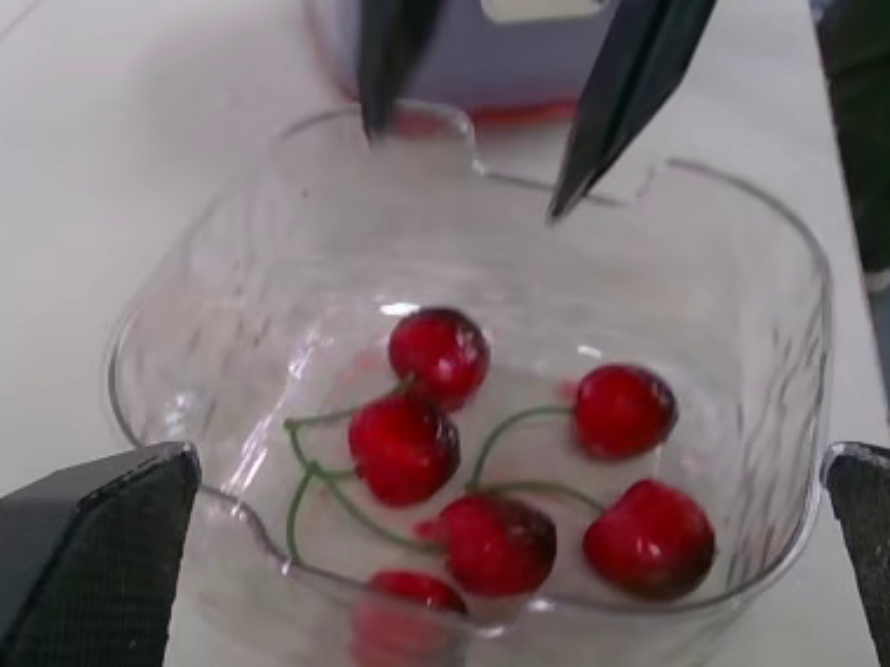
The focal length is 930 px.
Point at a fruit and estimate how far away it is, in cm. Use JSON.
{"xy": [440, 351], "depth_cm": 28.0}
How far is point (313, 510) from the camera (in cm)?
25.2
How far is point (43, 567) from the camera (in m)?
0.068
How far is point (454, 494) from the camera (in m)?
0.258
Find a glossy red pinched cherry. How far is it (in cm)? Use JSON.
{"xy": [649, 543], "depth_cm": 23.4}
